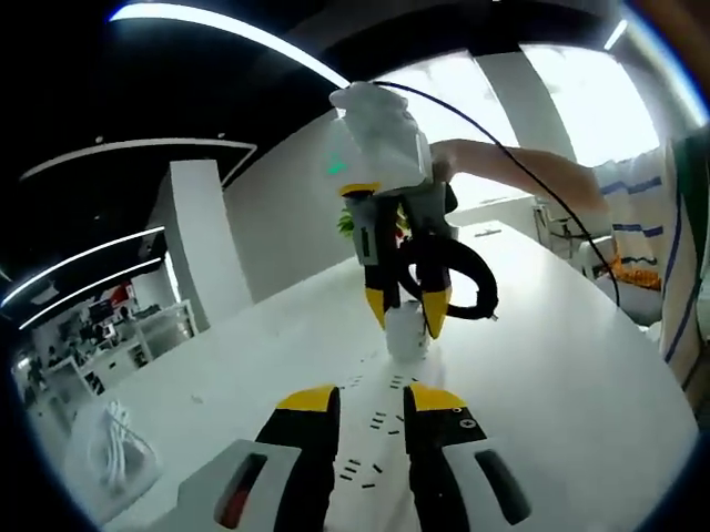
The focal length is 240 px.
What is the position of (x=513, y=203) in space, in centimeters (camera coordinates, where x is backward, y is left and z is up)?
(-178.2, -136.6, 69.9)

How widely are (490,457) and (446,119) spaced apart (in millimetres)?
2547

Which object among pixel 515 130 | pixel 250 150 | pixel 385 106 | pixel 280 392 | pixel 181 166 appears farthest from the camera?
pixel 250 150

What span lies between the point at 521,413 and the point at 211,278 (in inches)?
113.46

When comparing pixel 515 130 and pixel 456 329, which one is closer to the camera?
pixel 456 329

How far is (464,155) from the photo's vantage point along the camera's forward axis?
19.4cm

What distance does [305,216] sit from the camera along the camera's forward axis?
9.091 ft

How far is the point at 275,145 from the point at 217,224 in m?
1.30

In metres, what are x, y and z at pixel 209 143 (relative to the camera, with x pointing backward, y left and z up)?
(-1.948, 1.827, 1.584)

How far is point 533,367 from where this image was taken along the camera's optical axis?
0.17 meters

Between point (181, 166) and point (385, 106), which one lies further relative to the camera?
point (181, 166)

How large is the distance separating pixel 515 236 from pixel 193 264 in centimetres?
284.4

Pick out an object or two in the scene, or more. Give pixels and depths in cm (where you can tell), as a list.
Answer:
- white desk (576, 365)
- white rounded charger block (405, 329): 21.7 cm
- flat white power strip (382, 427): 15.0 cm

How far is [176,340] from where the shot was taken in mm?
1109

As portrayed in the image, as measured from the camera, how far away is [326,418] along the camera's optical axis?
76 millimetres

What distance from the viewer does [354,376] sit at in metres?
0.24

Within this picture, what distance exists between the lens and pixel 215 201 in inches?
95.97

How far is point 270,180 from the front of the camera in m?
2.82
